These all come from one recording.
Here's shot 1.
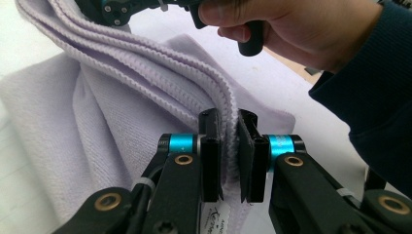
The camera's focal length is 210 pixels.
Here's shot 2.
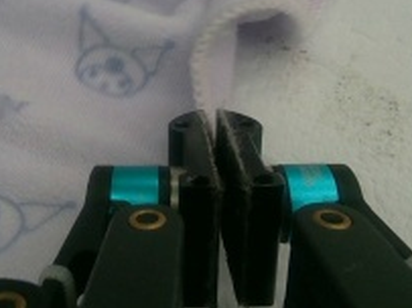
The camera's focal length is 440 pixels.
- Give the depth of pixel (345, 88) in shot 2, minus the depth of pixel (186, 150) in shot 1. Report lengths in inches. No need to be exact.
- 2 inches
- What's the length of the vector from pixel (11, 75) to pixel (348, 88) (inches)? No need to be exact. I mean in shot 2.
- 4 inches
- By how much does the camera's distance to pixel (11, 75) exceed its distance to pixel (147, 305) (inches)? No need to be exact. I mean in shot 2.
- 3 inches
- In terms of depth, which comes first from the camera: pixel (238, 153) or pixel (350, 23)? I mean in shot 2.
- pixel (238, 153)
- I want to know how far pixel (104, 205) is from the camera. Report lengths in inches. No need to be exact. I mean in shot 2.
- 3 inches
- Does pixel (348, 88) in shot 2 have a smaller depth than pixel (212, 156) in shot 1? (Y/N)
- N
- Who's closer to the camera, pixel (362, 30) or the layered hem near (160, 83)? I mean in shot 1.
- the layered hem near (160, 83)
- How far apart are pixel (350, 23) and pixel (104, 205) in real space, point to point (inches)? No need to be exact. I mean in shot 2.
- 4 inches
